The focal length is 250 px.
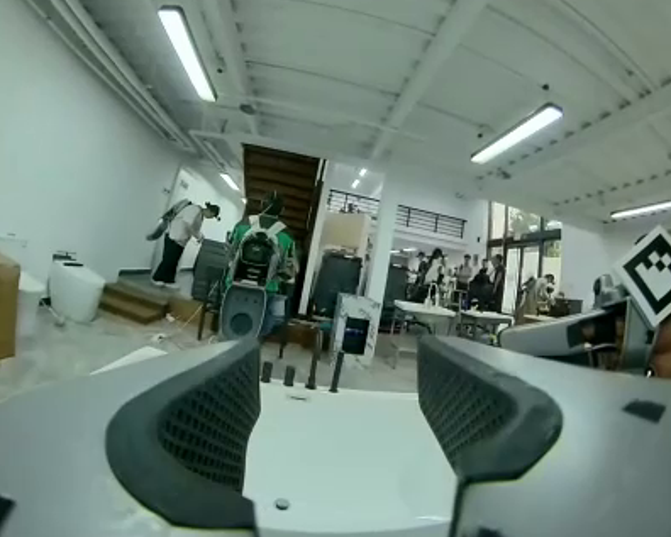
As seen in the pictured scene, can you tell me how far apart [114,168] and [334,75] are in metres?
3.007

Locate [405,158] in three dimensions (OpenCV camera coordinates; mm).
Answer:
(1066, -1630, 3512)

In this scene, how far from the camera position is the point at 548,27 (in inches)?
36.62

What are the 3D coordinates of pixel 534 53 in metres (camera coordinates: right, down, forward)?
(1.521, -1.535, 1.186)

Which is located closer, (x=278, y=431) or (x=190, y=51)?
(x=278, y=431)

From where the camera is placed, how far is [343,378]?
105.19 inches

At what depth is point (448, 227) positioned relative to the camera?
16.558ft

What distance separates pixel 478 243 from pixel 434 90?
13.051 ft

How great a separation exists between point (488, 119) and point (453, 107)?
436 millimetres

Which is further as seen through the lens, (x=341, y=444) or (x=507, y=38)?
(x=507, y=38)

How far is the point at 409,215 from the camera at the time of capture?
497.1cm

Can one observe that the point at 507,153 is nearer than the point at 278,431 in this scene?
No

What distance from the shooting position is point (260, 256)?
6.329ft

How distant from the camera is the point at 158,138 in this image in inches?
126.95

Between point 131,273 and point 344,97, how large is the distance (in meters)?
4.120

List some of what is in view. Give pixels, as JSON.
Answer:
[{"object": "bathtub", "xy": [336, 466]}]

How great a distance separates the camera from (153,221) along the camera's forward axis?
12.668ft

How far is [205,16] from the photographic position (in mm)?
1359
